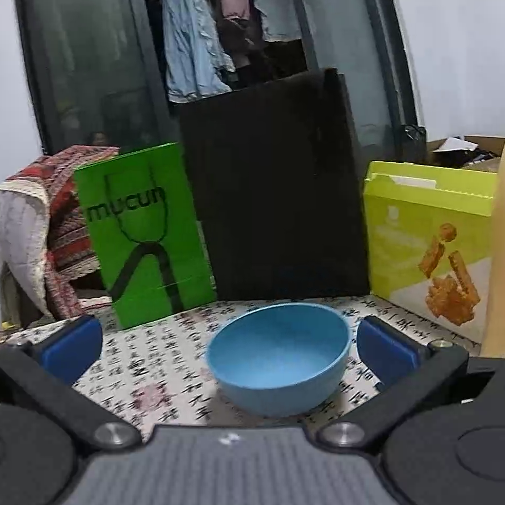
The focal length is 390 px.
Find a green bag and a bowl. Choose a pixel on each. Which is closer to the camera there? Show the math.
Green bag: pixel (137, 205), depth ≈ 59.8 cm
Bowl: pixel (278, 360), depth ≈ 44.0 cm
Comparison: 44.0 < 59.8
Closer: bowl
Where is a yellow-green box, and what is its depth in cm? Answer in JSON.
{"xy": [427, 217], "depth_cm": 42.1}
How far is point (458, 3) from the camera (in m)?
2.048
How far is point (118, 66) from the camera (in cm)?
194.5
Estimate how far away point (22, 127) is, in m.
1.738
